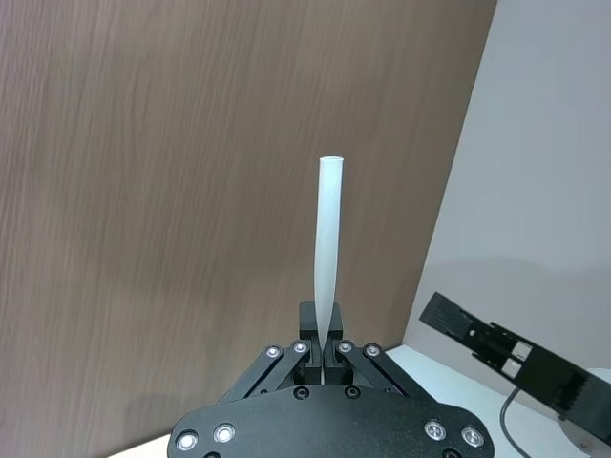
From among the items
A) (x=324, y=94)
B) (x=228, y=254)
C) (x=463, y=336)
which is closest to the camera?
(x=463, y=336)

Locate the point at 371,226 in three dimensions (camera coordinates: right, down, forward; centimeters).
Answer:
(11.0, -0.7, 61.5)

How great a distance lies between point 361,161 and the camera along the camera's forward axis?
1.794 ft

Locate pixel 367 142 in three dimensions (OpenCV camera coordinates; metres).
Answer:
(0.090, -0.128, 0.543)

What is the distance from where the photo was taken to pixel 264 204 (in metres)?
0.435

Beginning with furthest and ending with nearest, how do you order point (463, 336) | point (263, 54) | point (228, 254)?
1. point (228, 254)
2. point (263, 54)
3. point (463, 336)

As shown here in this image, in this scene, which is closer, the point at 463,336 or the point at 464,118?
the point at 463,336

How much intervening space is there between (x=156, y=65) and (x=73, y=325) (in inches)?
9.03

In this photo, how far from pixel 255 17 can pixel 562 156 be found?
580 millimetres

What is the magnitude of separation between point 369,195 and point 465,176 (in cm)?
28.6

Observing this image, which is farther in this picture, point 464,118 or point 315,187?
point 464,118

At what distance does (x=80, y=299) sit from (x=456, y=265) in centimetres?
67.4

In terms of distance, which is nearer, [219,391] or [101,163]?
[101,163]

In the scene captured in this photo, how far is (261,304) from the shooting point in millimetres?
476

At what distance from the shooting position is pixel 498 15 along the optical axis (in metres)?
0.723

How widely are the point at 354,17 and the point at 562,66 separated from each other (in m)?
0.436

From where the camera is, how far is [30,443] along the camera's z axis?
316 mm

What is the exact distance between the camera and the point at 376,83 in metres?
0.523

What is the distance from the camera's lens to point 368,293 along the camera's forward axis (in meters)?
0.671

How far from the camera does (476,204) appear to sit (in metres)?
0.743

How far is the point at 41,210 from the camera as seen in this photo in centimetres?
27.6

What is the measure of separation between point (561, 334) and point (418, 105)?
0.468 meters

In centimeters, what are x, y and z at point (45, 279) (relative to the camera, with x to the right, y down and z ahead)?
(-20.2, 3.7, 28.9)
